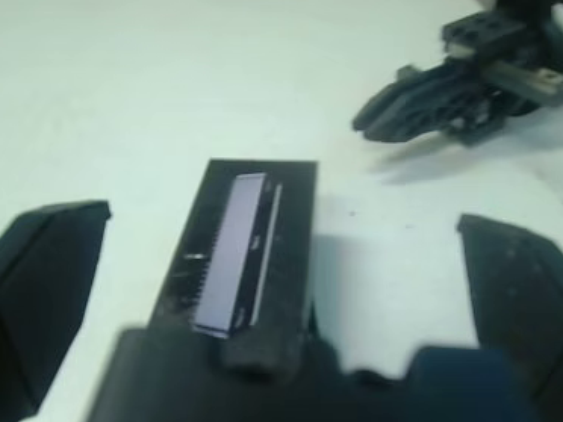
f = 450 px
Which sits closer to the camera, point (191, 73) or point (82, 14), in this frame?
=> point (191, 73)
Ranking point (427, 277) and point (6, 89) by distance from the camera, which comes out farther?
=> point (6, 89)
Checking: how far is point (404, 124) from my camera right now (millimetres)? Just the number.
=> 258
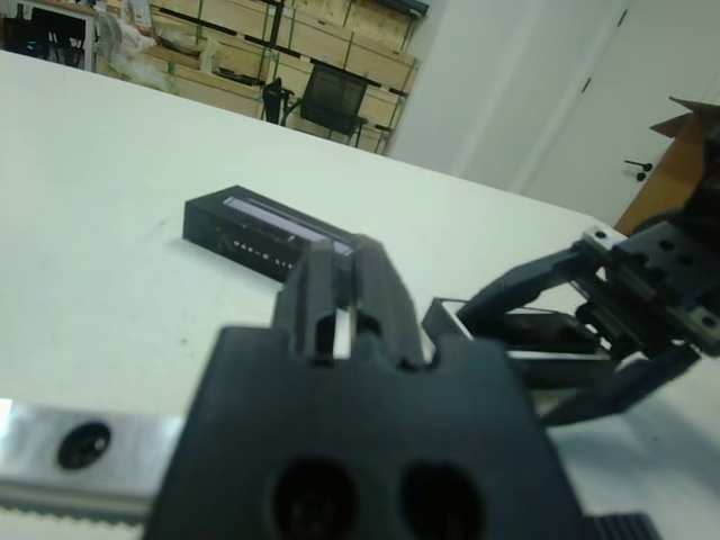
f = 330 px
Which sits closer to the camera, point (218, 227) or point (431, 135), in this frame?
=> point (218, 227)
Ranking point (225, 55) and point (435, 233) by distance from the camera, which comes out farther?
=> point (225, 55)
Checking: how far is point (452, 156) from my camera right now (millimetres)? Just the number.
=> 2809
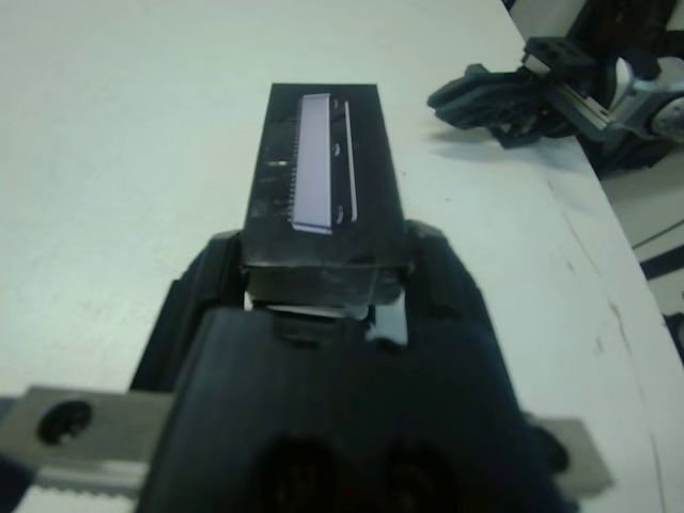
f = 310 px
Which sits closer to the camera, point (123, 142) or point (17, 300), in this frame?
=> point (17, 300)
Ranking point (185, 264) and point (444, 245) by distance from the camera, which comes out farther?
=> point (185, 264)
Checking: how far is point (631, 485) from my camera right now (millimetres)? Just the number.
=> 136
